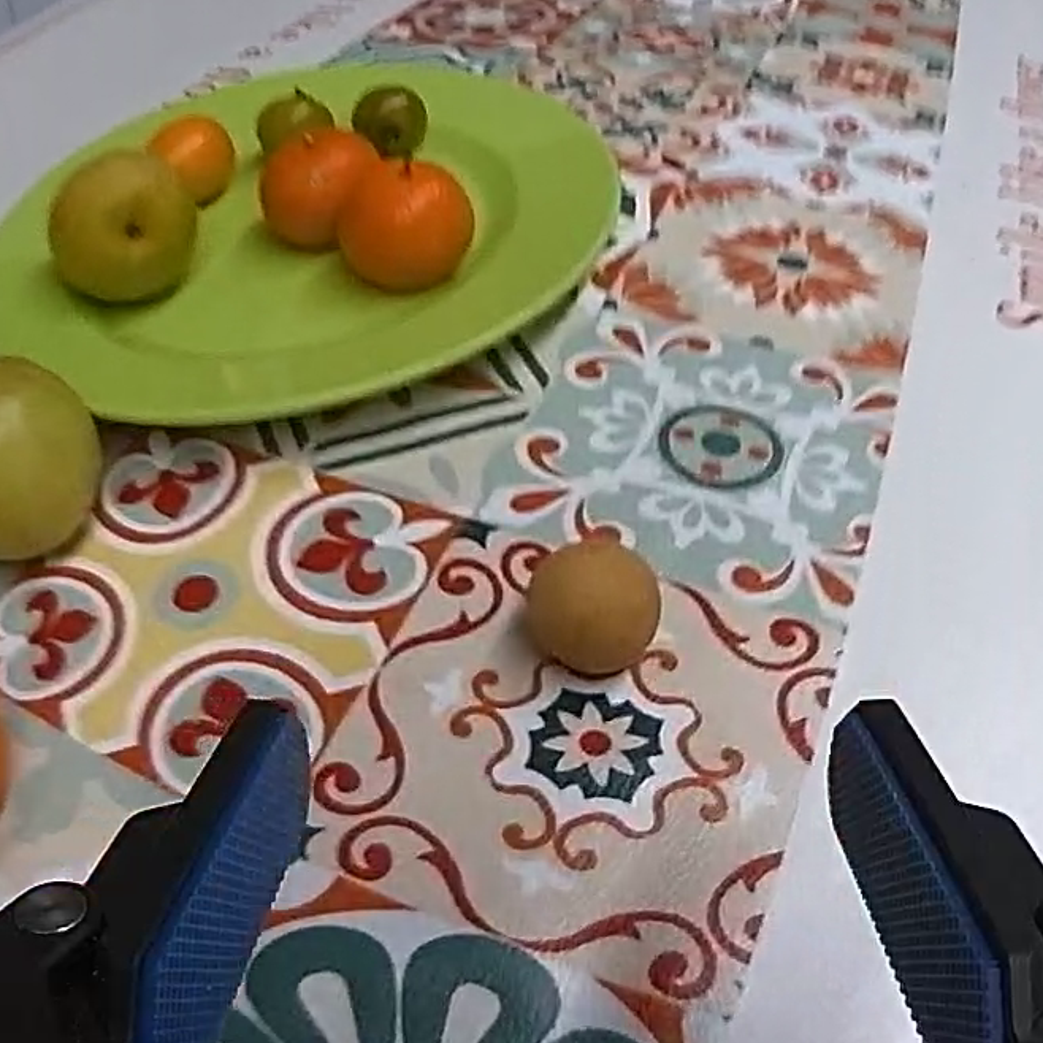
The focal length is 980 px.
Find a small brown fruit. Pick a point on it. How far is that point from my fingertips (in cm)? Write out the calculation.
Where the fingertips would meet: at (577, 721), depth ≈ 12.9 cm
Small brown fruit: at (595, 593), depth ≈ 19.0 cm
Forward = object depth − fingertip depth = 19.0 − 12.9 = 6.1 cm
Right of the fingertips ≈ 0.4 cm
Down from the fingertips ≈ -0.9 cm
Total distance = √(forward² + right² + down²) = √(6.1² + 0.4² + (-0.9)²) = 6.2 cm
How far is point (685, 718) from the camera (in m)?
0.194
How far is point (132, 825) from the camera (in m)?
0.088
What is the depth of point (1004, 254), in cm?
32.0
